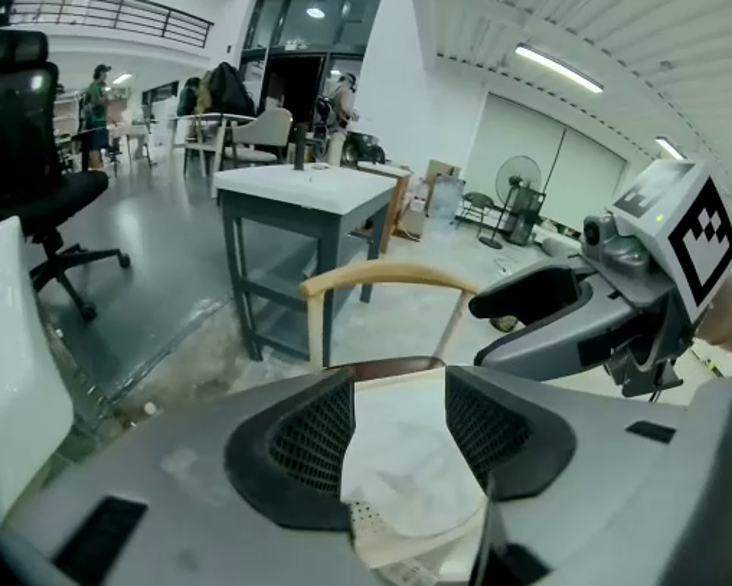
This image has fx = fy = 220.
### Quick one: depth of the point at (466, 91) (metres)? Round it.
2.6

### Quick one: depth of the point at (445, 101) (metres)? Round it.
2.9

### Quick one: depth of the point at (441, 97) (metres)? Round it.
2.8

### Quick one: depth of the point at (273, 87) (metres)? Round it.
3.7

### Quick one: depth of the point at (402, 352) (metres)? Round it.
1.2

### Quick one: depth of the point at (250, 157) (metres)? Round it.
1.4

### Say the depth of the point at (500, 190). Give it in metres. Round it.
3.0

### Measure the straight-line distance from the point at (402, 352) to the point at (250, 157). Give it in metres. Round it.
1.8

